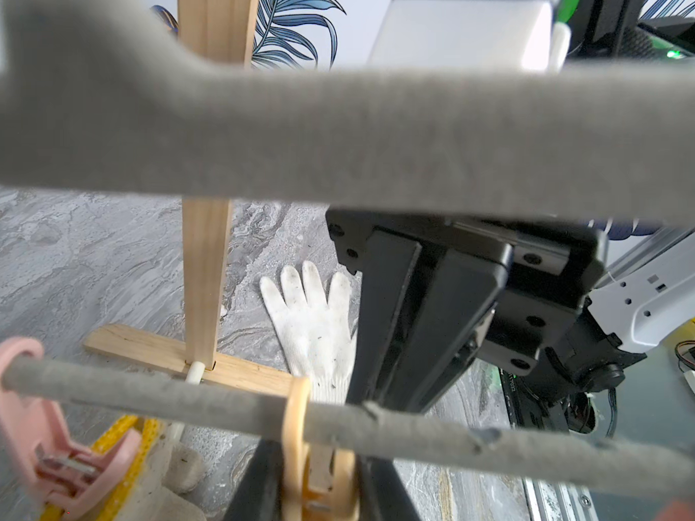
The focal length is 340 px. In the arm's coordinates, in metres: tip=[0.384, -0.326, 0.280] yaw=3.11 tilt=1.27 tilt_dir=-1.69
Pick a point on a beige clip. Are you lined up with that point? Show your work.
Beige clip: pixel (296, 442)
Spot straight below the gripper: (323, 448)
Gap right in the image ≈ -0.013 m
Gap up in the image ≈ -0.005 m
Image right, in the arm's axes = (cos(yaw), sin(yaw)) = (cos(3.11), sin(3.11)) = (-1.000, 0.032)
Image up, in the arm's axes = (-sin(yaw), cos(yaw)) = (-0.032, -1.000)
Move = gap right × image right + gap up × image up = -0.013 × (-1.000, 0.032) + (-0.005) × (-0.032, -1.000) = (0.013, 0.005) m
Target = tip + move = (0.384, -0.326) + (0.013, 0.005) = (0.397, -0.321) m
Length of the move = √(0.013² + 0.005²) = 0.014 m
Lined up (within 0.02 m)? 0.014 < 0.02, so yes
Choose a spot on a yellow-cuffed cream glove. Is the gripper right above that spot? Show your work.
Yellow-cuffed cream glove: pixel (153, 516)
Spot straight below the gripper: (323, 448)
Gap right in the image ≈ -0.067 m
Gap up in the image ≈ 0.025 m (measured in the arm's xy plane; from this camera angle, the point appears below the landing spot)
Image right, in the arm's axes = (cos(yaw), sin(yaw)) = (cos(3.11), sin(3.11)) = (-1.000, 0.032)
Image up, in the arm's axes = (-sin(yaw), cos(yaw)) = (-0.032, -1.000)
Move = gap right × image right + gap up × image up = -0.067 × (-1.000, 0.032) + 0.025 × (-0.032, -1.000) = (0.066, -0.027) m
Target = tip + move = (0.384, -0.326) + (0.066, -0.027) = (0.450, -0.353) m
Length of the move = √(0.066² + (-0.027)²) = 0.071 m
Lined up (within 0.02 m)? 0.071 ≥ 0.02, so no
